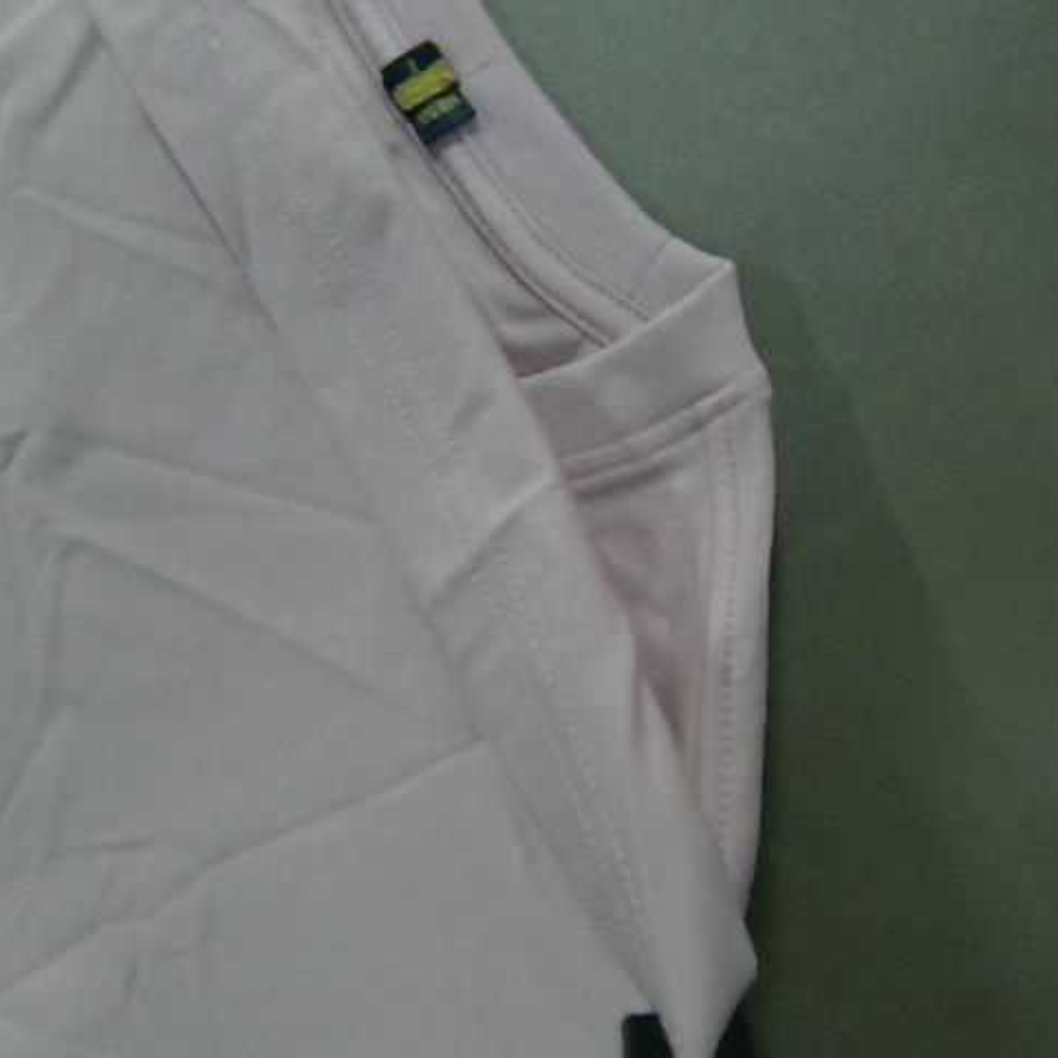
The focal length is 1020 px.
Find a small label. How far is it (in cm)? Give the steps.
Pixel: (426, 91)
Endpoints: (403, 53), (452, 134)
Apparent size = √((452 − 403)² + (134 − 53)²) = 95 px
True size ≈ 1.8 cm
Distance from the camera = focal length × true size / apparent size = 1020 × 1.8 / 95 = 19.3 cm
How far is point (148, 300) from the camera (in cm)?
19.8
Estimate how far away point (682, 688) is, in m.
0.181
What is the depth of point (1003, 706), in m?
0.182
